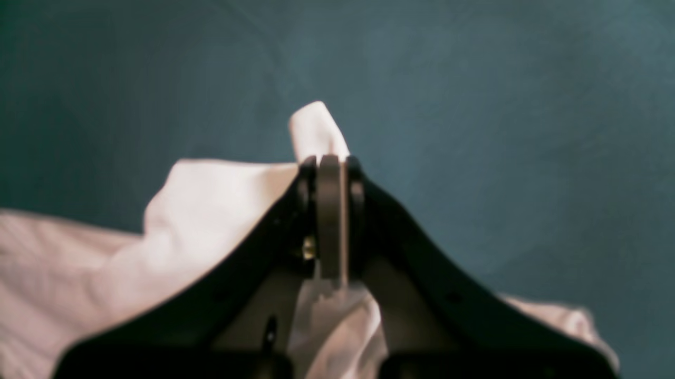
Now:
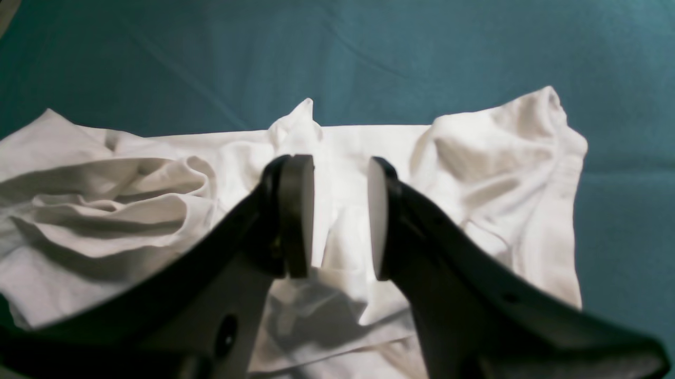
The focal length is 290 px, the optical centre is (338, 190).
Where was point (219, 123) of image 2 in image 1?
[128, 228]
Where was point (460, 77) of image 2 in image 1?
[450, 219]
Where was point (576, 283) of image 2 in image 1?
out of view
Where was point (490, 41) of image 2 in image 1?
[508, 157]
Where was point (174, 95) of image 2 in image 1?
[81, 172]
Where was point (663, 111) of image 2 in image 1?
out of view
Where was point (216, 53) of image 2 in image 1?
[127, 114]
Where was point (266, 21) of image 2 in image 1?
[188, 68]
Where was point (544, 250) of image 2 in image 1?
out of view
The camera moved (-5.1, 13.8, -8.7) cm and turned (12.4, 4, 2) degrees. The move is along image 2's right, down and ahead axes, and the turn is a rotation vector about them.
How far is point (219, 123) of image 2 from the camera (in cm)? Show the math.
Same point in image 1: (128, 228)
Lens distortion: small
Corrected for the turn = (128, 228) rotated by (-12.4, -4, -2) degrees = (84, 308)
Shift in y = 308 − 123 = 185 px
Pixels from centre = 308 − 190 = 118 px
Depth = (focal length × move down − pixels from centre × move ahead) ÷ shift = (290 × 13.8 − 118 × (-8.7)) ÷ 185 = (4002 − (-1026.6)) ÷ 185 = 5028.6 ÷ 185 = 27.2 cm
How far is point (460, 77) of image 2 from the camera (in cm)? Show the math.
Same point in image 1: (450, 219)
Lens distortion: small
Corrected for the turn = (450, 219) rotated by (-12.4, -4, -2) degrees = (434, 280)
Shift in y = 280 − 77 = 203 px
Pixels from centre = 280 − 190 = 90 px
Depth = (focal length × move down − pixels from centre × move ahead) ÷ shift = (290 × 13.8 − 90 × (-8.7)) ÷ 203 = (4002 − (-783)) ÷ 203 = 4785 ÷ 203 = 23.6 cm
